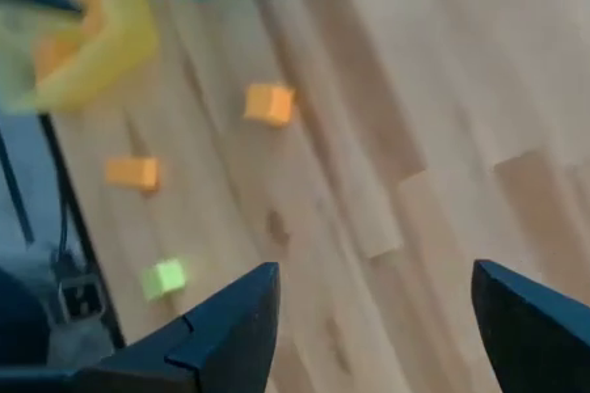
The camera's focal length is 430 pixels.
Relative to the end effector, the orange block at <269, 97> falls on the left.
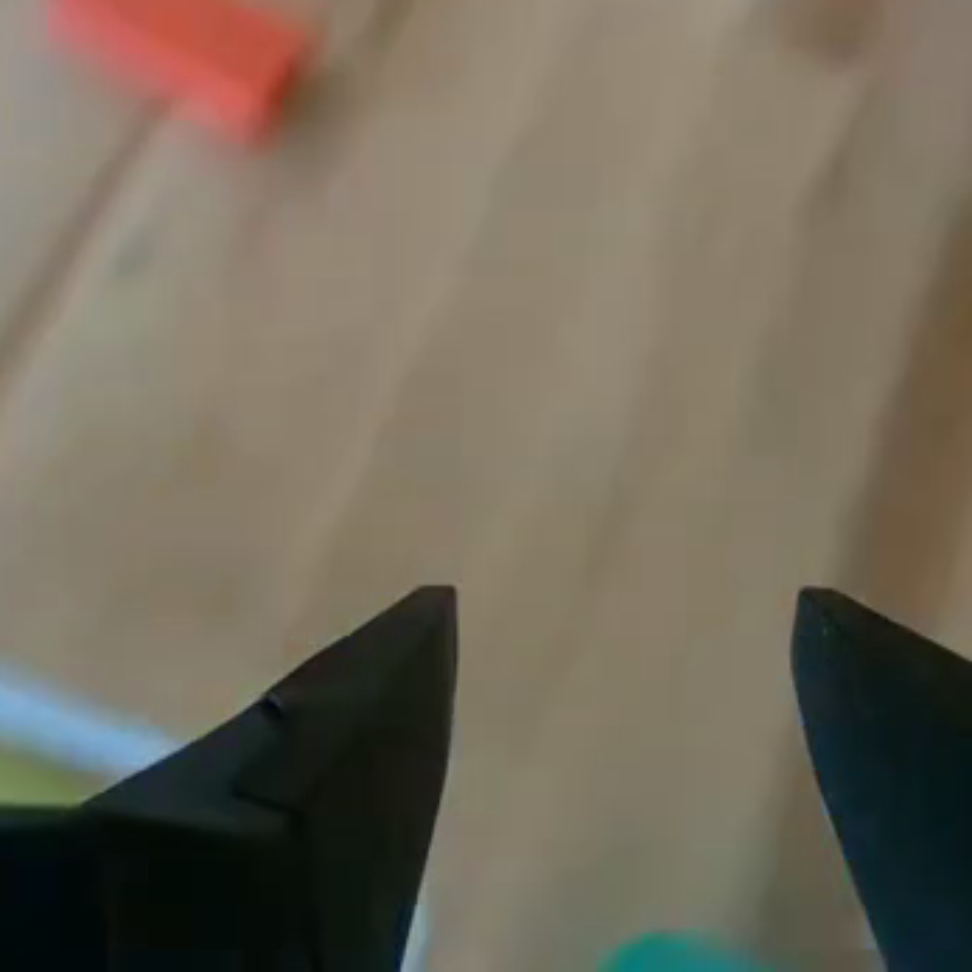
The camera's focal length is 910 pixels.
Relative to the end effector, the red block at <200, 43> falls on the left.
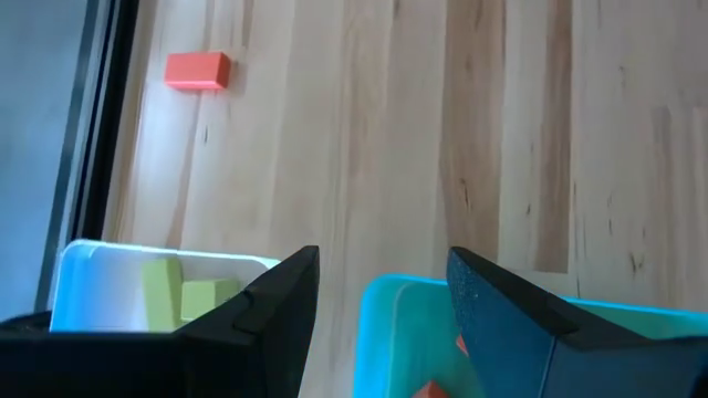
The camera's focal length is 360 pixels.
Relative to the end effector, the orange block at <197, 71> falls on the left.
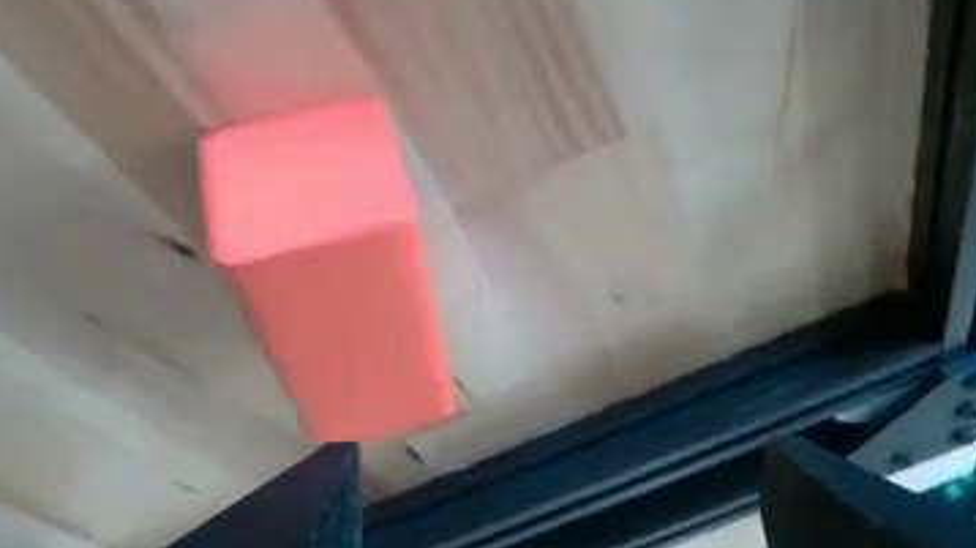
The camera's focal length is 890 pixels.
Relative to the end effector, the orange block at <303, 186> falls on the left.
